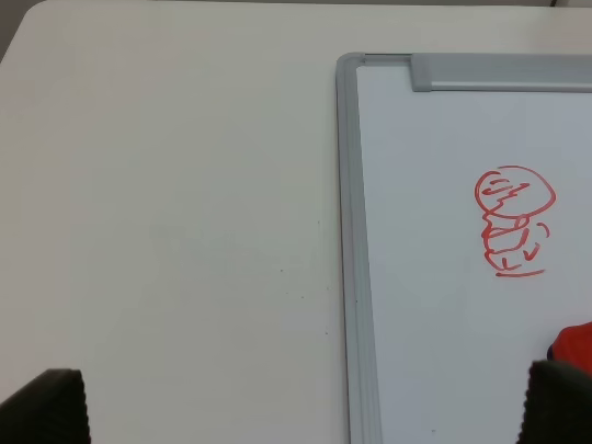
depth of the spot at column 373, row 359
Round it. 40 cm
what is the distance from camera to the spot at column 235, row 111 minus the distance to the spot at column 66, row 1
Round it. -10 cm
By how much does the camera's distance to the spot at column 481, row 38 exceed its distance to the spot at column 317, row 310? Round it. 18 cm
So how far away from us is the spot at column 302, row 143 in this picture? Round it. 52 cm
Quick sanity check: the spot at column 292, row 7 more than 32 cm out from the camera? Yes
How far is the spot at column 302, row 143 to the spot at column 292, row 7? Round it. 19 cm
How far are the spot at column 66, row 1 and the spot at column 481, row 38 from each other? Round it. 39 cm
